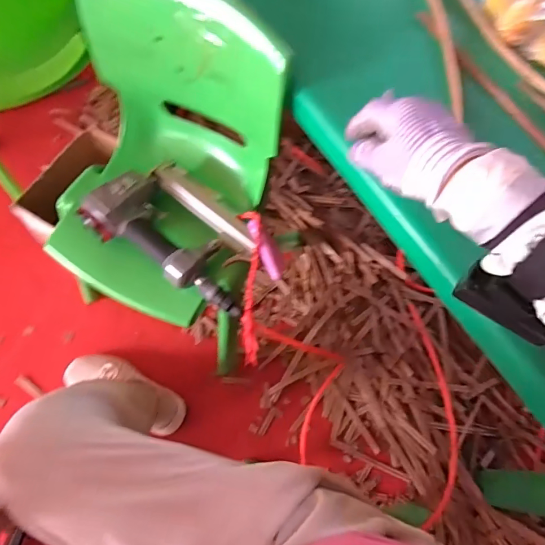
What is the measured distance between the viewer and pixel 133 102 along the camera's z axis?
63.6cm

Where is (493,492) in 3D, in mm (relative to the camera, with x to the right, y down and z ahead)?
(366, 363, 688)

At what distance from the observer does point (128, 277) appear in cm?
72.4

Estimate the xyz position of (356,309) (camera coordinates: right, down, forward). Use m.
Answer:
(0.168, 0.074, 0.830)

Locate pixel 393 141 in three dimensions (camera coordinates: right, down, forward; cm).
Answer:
(9.0, -9.7, 31.0)

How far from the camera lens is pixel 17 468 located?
37.5cm

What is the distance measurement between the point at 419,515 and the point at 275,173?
0.704 metres

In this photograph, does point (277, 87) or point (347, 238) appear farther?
point (347, 238)

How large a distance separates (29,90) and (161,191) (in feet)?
1.046

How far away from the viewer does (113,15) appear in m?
0.518

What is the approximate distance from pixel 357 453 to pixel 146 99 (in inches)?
28.03

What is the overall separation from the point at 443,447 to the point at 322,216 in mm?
510

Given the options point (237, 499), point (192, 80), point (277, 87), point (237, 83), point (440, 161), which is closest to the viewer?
point (440, 161)

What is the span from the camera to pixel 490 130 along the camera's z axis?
48.4cm

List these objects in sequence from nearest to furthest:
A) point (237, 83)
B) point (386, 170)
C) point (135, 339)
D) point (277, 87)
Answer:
point (386, 170), point (277, 87), point (237, 83), point (135, 339)

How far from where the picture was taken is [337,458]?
0.779m

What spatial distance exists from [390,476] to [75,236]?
0.686m

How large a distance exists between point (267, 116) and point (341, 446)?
23.81 inches

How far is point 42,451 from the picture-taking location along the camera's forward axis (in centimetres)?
38.2

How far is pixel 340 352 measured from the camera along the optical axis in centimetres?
81.5

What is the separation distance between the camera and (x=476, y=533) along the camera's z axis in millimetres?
663

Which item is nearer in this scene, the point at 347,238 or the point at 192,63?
the point at 192,63

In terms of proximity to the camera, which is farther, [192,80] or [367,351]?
[367,351]
